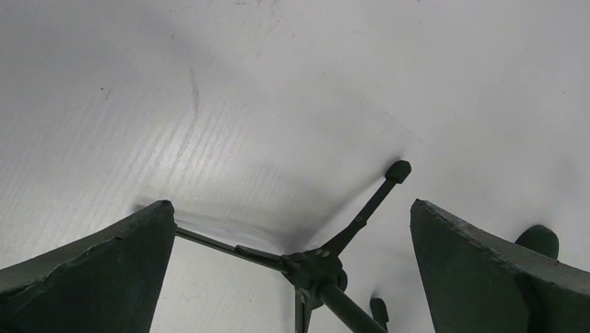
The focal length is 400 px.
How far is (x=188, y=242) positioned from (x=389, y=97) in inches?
7.29

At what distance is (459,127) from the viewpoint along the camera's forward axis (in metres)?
0.368

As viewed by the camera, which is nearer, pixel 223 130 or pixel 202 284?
pixel 223 130

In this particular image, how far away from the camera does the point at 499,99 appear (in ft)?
1.277

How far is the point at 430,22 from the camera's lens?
12.28 inches

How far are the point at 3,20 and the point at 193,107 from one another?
97 mm

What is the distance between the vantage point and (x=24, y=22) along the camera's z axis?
0.181 meters

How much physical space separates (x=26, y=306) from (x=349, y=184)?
0.264 m

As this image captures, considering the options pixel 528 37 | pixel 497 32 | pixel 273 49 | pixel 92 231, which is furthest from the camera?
pixel 528 37

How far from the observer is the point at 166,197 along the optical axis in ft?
0.790

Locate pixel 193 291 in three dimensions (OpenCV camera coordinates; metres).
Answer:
(-0.068, 0.084, 0.270)

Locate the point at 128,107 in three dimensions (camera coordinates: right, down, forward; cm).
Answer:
(-9.0, -3.2, 21.5)

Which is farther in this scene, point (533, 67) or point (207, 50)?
point (533, 67)

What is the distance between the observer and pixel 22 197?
0.201 meters

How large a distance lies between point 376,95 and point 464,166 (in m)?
0.148

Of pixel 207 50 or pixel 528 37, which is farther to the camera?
pixel 528 37

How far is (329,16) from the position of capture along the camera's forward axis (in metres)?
0.263

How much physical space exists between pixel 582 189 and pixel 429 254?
0.560 meters

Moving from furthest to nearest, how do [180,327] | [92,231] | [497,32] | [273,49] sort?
[497,32], [180,327], [273,49], [92,231]

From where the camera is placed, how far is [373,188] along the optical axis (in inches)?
13.07

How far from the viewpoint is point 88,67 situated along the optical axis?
200mm

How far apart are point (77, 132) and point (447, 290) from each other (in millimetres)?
189

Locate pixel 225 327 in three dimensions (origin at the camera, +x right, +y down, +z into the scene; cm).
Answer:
(-5.1, 11.9, 29.3)
